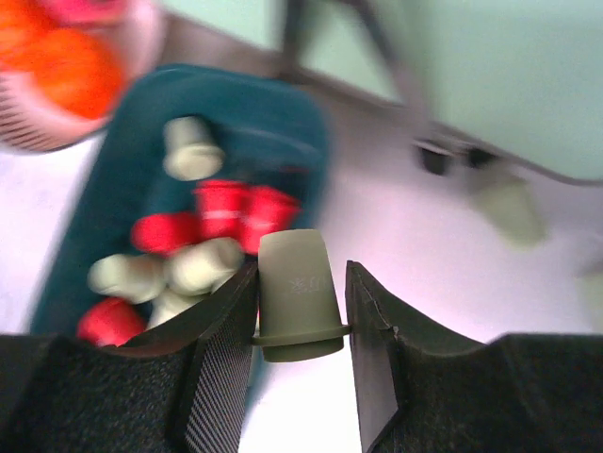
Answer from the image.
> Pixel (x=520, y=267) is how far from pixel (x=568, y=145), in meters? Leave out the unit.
0.087
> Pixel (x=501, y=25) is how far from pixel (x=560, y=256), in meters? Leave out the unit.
0.150
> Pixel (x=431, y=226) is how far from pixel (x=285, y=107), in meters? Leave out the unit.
0.126
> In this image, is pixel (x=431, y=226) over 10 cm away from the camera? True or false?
True
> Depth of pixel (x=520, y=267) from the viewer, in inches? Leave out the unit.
9.3
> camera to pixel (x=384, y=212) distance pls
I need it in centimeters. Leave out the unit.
26.1
